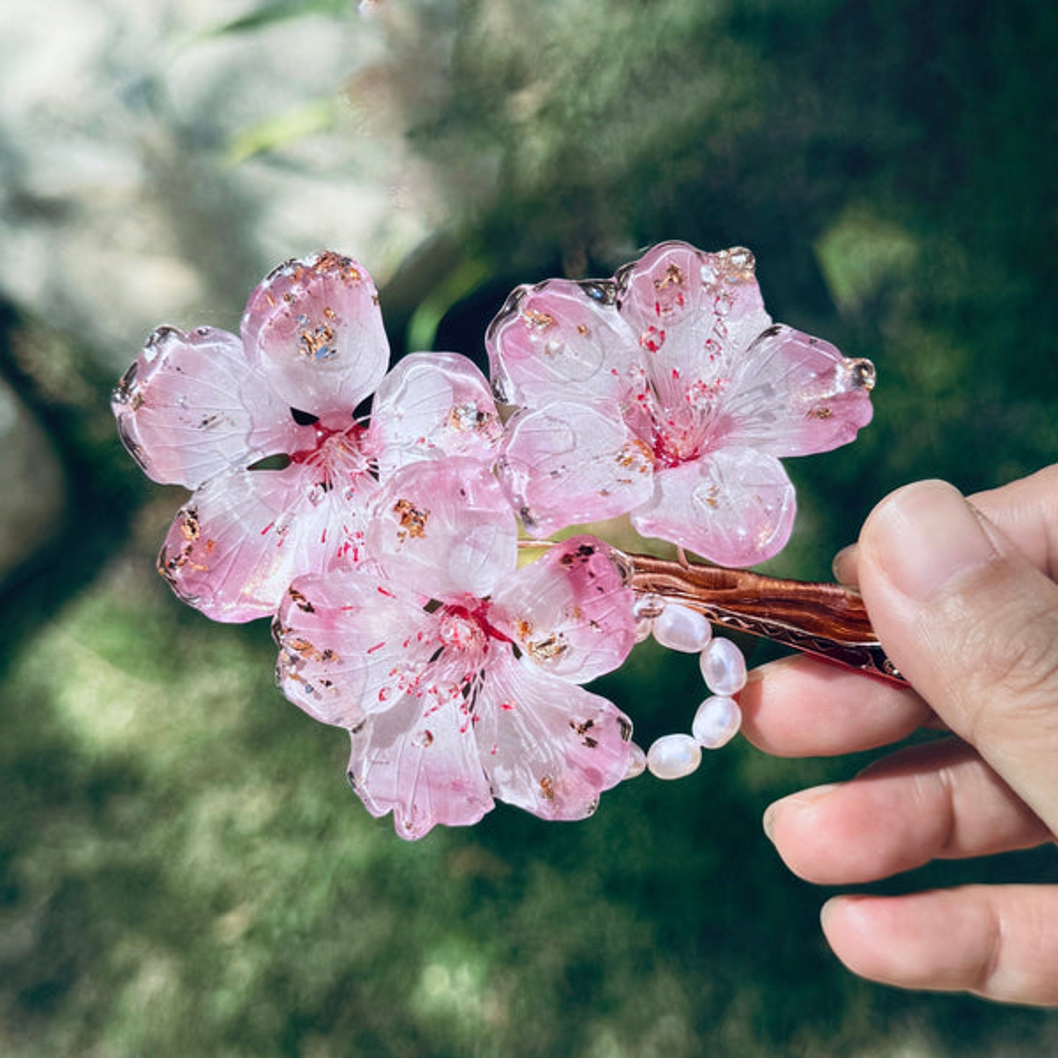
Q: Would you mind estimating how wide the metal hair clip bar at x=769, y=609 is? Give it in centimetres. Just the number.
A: 1
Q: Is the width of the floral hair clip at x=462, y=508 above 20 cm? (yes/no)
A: No
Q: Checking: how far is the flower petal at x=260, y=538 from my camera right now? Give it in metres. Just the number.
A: 0.22
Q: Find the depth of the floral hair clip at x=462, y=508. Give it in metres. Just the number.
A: 0.20
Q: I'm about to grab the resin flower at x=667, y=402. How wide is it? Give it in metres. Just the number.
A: 0.05
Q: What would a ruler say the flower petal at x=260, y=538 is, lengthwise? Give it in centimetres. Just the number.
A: 3
